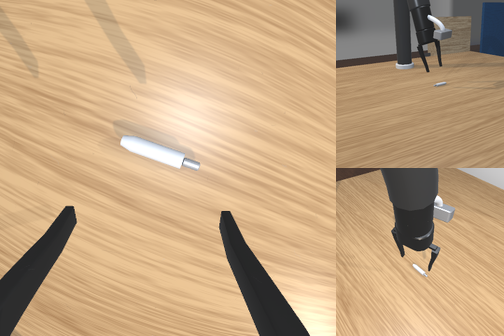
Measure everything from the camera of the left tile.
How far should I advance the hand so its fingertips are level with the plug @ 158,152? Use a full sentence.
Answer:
The plug @ 158,152 lies ahead of the gripper tips, along the gripper axis, by 5.0 cm.
